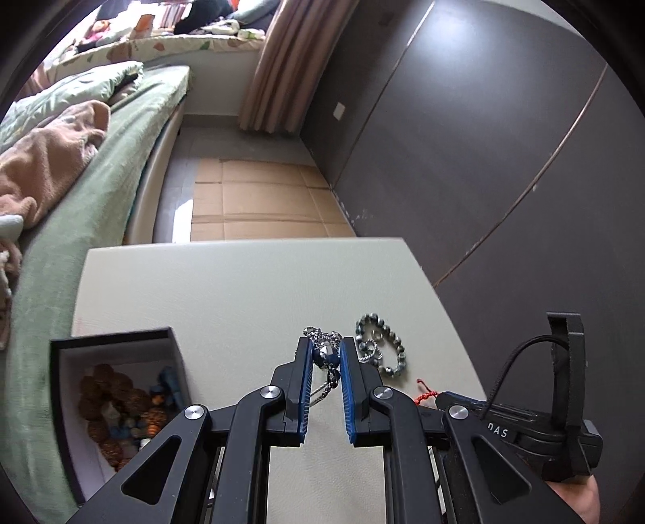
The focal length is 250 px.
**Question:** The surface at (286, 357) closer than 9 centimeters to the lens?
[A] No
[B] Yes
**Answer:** A

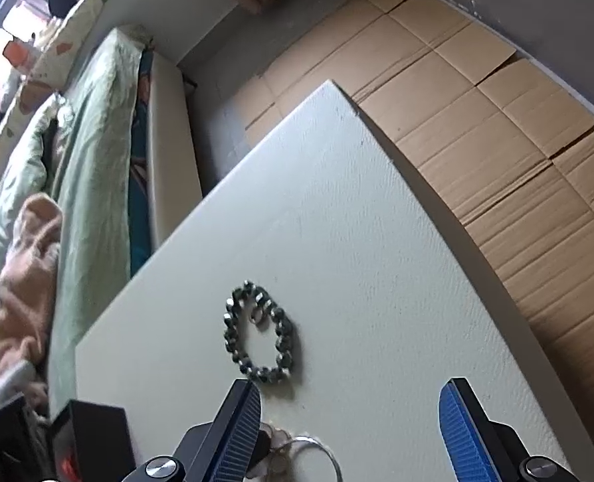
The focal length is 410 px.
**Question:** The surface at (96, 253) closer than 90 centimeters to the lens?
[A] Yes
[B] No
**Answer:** A

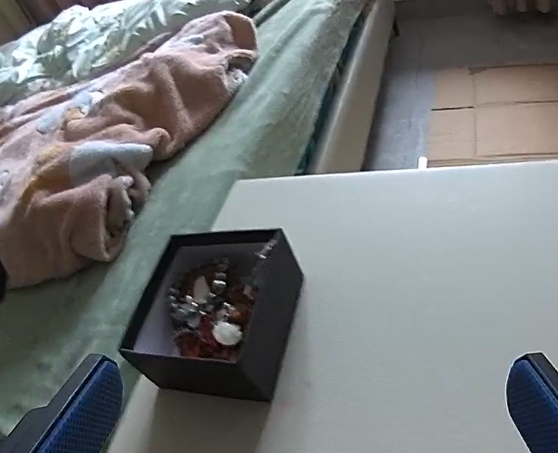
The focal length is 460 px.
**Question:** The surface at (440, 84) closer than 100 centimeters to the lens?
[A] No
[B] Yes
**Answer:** A

